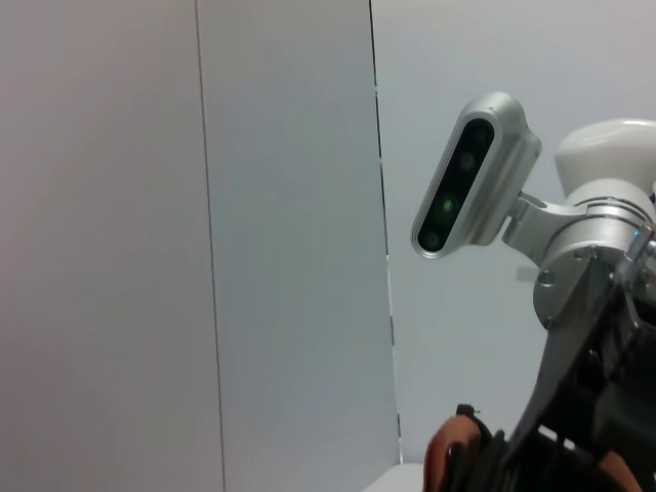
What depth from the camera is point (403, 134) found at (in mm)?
899

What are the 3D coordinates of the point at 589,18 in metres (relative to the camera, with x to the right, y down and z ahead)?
(0.340, -0.292, 0.799)

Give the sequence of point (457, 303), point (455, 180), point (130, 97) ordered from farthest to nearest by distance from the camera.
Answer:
point (457, 303)
point (130, 97)
point (455, 180)

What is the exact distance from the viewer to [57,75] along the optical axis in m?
0.482

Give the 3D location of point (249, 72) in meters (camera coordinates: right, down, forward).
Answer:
(-0.078, -0.193, 0.682)

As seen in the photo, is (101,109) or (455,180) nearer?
(455,180)

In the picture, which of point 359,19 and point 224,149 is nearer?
point 224,149

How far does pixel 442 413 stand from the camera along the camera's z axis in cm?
88.0

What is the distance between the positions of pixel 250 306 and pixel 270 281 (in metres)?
0.043

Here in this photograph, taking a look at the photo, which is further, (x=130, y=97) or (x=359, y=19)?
(x=359, y=19)

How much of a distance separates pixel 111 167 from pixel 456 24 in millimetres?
558

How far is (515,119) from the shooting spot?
1.004 feet

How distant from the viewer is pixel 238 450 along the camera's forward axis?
62.0 cm

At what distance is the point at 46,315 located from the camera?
1.497 ft

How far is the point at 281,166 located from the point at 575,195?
1.355ft

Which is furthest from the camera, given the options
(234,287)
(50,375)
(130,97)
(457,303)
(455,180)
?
(457,303)

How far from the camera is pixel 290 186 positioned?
2.386 ft

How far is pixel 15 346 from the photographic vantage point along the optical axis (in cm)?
43.6

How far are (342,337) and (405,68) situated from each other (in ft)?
1.301

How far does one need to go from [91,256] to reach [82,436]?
13.6cm

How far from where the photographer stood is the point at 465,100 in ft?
2.830

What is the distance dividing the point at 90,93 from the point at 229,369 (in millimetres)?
285

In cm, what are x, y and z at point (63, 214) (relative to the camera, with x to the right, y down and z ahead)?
(-19.4, -2.6, 47.4)
